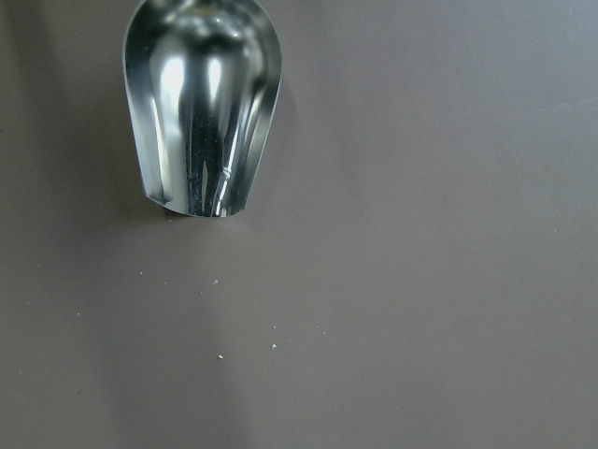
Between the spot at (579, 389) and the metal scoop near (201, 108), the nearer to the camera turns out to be the metal scoop near (201, 108).
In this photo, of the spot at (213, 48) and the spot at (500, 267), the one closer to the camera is the spot at (213, 48).
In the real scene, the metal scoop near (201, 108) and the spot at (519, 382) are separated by 30.1 centimetres, point to point.
